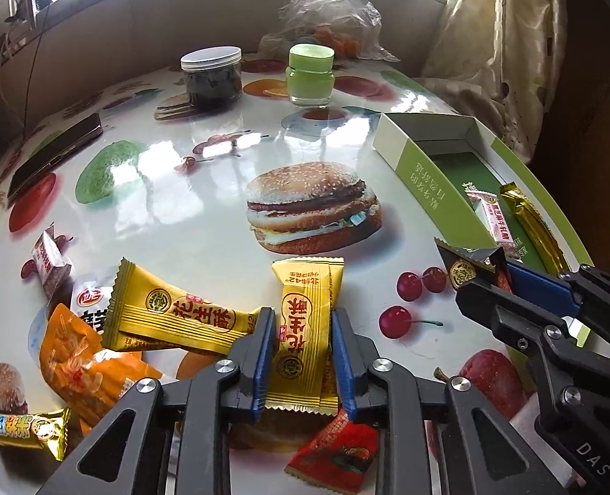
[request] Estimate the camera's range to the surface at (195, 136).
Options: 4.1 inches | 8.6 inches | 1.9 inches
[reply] 8.6 inches
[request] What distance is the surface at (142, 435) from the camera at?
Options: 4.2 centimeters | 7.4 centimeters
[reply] 4.2 centimeters
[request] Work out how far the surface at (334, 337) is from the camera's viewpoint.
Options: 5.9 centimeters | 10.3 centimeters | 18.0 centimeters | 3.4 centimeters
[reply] 10.3 centimeters
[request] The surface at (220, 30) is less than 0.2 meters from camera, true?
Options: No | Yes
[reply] No
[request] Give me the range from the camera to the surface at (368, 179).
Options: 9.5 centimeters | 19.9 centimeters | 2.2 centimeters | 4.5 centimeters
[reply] 19.9 centimeters
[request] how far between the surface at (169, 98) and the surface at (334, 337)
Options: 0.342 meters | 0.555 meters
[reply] 0.342 meters
